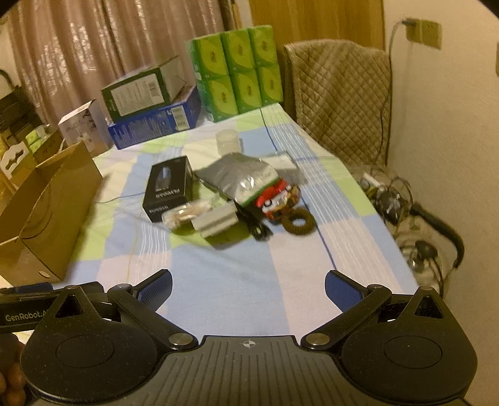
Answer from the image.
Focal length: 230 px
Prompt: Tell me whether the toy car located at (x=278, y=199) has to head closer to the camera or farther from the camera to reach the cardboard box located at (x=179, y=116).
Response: Farther

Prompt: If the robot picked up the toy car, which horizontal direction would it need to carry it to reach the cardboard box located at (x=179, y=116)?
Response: Left

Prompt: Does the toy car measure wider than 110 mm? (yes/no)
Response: No

